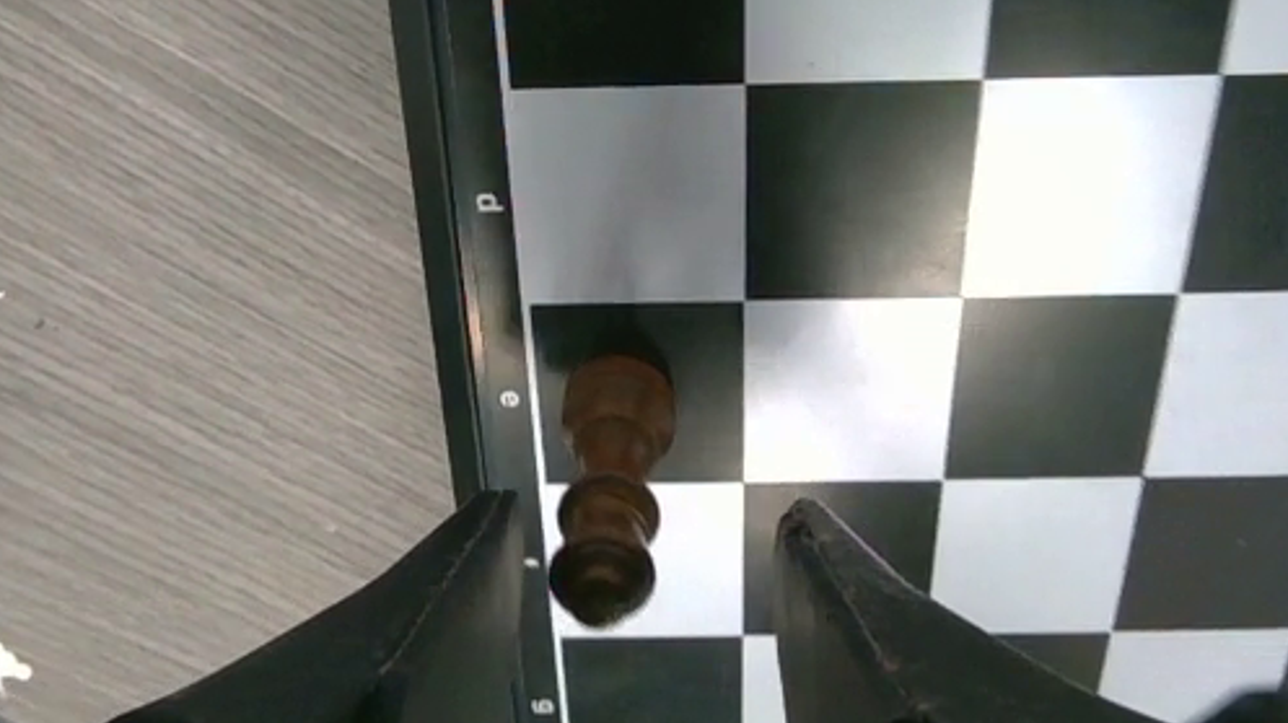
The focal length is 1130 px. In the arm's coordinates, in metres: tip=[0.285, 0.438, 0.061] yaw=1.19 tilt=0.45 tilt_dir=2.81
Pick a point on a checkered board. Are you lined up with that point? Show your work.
Checkered board: at (1138, 102)
Spot straight below the gripper: (640, 512)
Error right in the image ≈ 0.066 m
Error up in the image ≈ 0.049 m
Image right, in the arm's axes = (cos(yaw), sin(yaw)) = (cos(1.19), sin(1.19)) = (0.372, 0.928)
Image up, in the arm's axes = (-sin(yaw), cos(yaw)) = (-0.928, 0.372)
Move = error right * image right + error up * image up = 0.066 * (0.372, 0.928) + 0.049 * (-0.928, 0.372) = (-0.021, 0.079) m
Goal = tip + move = (0.285, 0.438) + (-0.021, 0.079) = (0.264, 0.517) m
Length of the move = sqrt((-0.021)^2 + 0.079^2) = 0.082 m
Lined up (within 0.02 m)? 0.082 >= 0.02, so no
